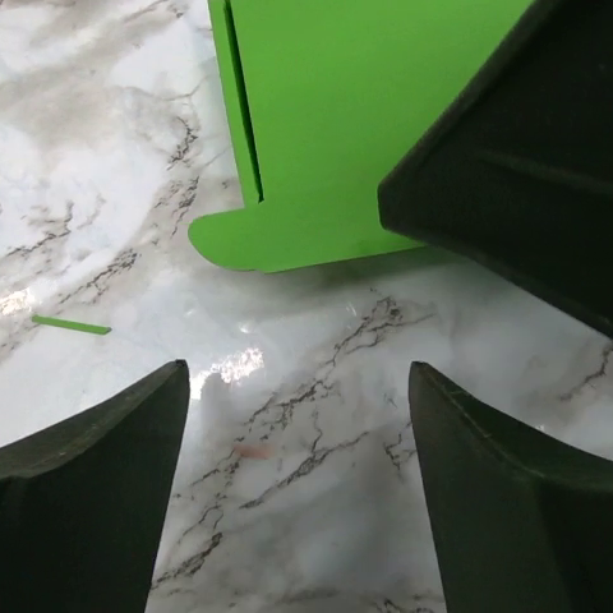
If someone crossed the small green scrap located at (41,319) over to the gripper's opposite side, would it move right or left as seen by the camera?
A) right
B) left
A

From the camera's view, which way would the small green scrap located at (41,319) have to be slid to move it away from the gripper, right or left?
A) right
B) left
B

